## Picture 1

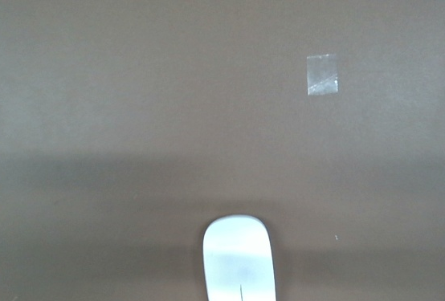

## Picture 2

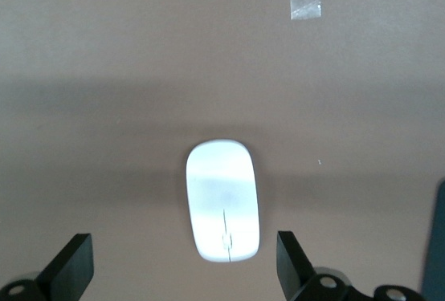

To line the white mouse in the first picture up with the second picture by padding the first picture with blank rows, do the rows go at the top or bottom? Bottom
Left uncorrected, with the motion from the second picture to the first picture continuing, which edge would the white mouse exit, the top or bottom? Bottom
